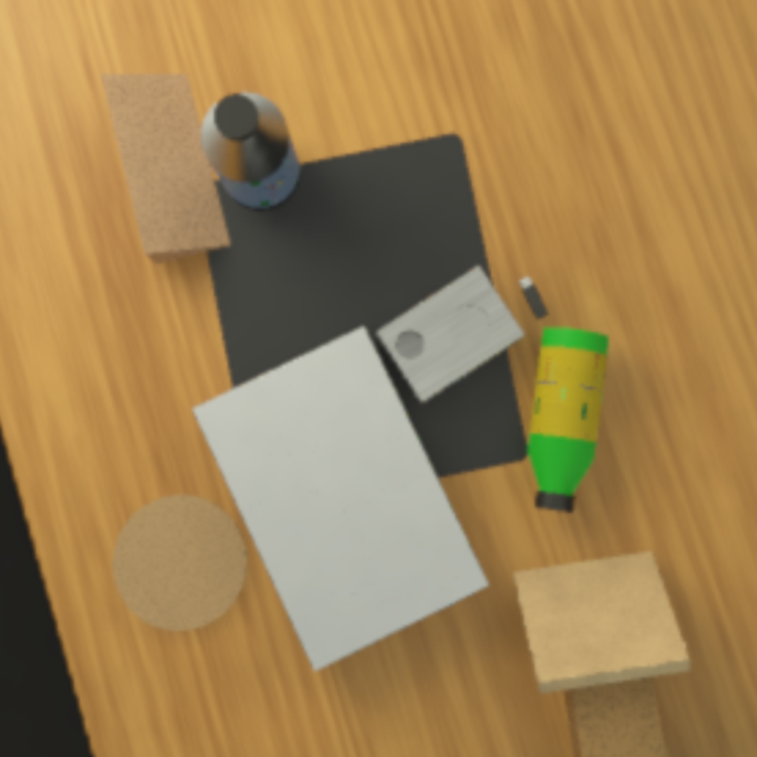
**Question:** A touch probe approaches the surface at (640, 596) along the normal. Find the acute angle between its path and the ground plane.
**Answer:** approx. 39 degrees

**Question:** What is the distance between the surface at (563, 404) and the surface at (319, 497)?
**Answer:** approx. 7.7 inches

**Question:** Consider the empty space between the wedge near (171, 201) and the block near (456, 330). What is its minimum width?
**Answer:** approx. 5.4 inches

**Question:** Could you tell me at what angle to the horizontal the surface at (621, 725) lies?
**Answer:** approx. 0 degrees

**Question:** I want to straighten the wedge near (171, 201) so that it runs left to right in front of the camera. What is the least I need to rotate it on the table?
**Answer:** approx. 75 degrees

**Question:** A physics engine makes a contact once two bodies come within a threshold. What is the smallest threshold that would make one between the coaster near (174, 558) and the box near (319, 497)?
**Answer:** approx. 0.4 inches

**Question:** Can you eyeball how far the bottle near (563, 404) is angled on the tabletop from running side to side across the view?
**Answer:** approx. 82 degrees

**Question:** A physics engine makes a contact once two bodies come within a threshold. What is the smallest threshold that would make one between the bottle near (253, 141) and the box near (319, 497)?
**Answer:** approx. 4.7 inches

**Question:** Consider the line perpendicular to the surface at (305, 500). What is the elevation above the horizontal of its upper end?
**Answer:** approx. 90 degrees

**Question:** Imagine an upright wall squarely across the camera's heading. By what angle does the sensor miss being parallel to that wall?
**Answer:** approx. 86 degrees

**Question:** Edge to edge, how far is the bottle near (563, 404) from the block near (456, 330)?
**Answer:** approx. 0.5 inches

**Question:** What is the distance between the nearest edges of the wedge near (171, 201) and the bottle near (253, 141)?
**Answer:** approx. 0.3 inches

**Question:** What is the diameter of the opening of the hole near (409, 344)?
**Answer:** approx. 0.9 inches

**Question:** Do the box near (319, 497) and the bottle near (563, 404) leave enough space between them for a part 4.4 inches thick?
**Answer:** no

